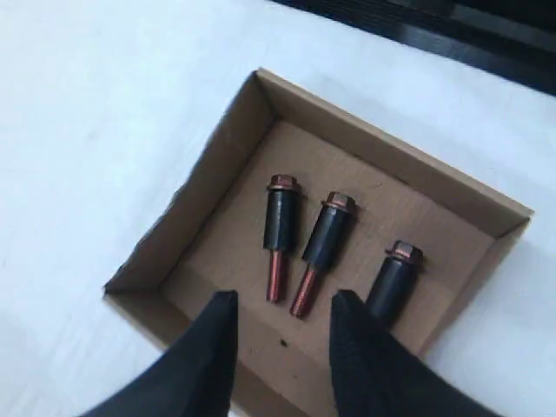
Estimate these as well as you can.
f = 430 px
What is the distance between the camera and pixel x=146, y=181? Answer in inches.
10.8 inches
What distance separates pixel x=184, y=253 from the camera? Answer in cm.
25.9 centimeters
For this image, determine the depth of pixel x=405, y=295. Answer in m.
0.225 meters
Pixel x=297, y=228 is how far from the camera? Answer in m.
0.246 meters
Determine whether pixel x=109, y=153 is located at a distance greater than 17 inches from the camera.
no
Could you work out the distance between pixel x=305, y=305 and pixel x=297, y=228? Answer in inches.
1.7 inches
